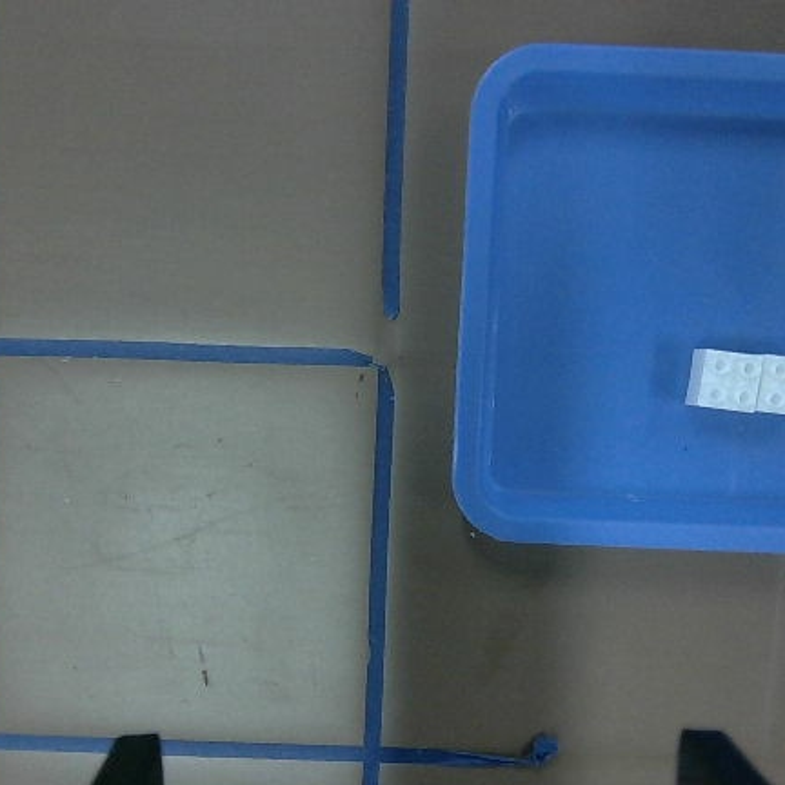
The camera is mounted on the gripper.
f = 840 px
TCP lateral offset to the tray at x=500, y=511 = 6.6 centimetres to the right
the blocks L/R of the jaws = right
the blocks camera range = 46.5 centimetres
